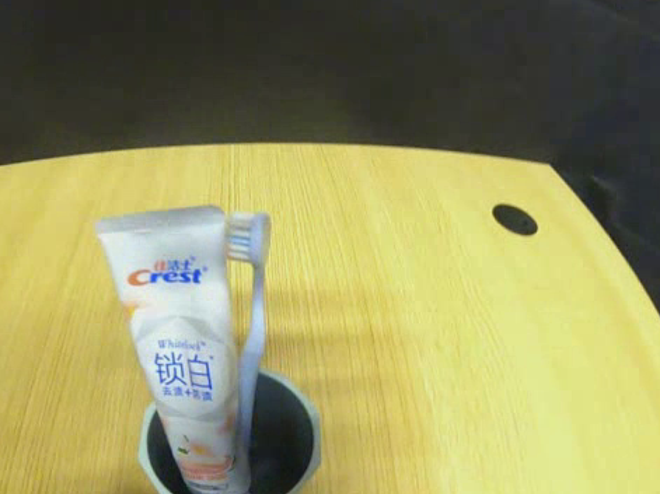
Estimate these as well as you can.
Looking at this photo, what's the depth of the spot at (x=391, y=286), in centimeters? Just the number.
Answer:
35.2
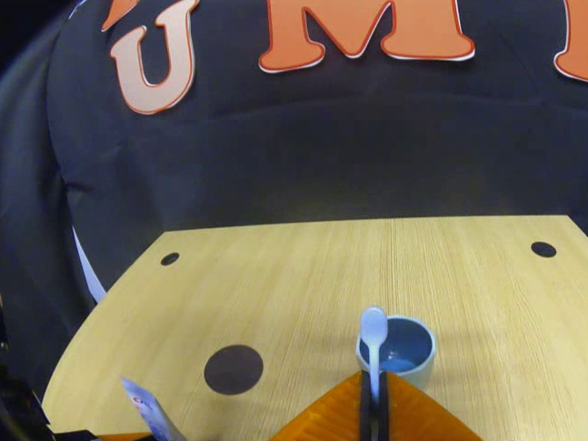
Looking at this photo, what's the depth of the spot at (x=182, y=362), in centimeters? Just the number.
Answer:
36.8
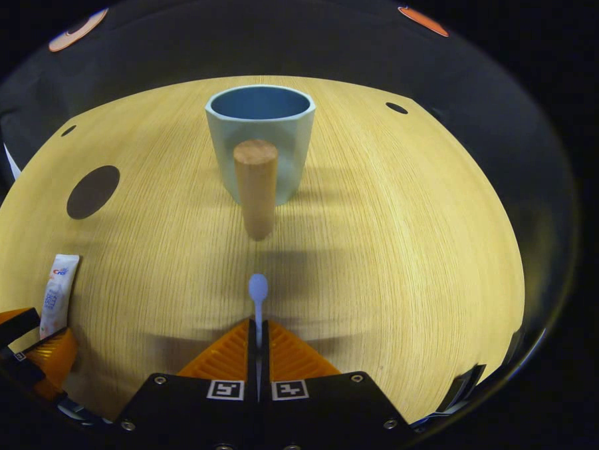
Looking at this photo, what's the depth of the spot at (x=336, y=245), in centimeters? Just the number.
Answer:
17.3
